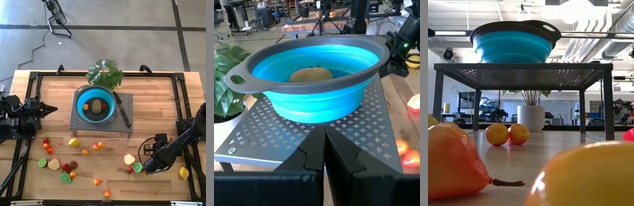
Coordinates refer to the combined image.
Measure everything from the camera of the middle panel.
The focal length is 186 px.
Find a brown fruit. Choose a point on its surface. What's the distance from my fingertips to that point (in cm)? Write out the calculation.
Where the fingertips would meet: at (323, 137), depth ≈ 11.0 cm
Brown fruit: at (311, 74), depth ≈ 27.5 cm
Ahead = object depth − fingertip depth = 27.5 − 11.0 = 16.5 cm
Right of the fingertips ≈ -0.3 cm
Down from the fingertips ≈ -6.4 cm
Total distance = √(ahead² + right² + down²) = √(16.5² + (-0.3)² + (-6.4)²) = 17.7 cm
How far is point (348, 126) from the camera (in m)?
0.24
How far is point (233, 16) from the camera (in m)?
4.76
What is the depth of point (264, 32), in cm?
491.9
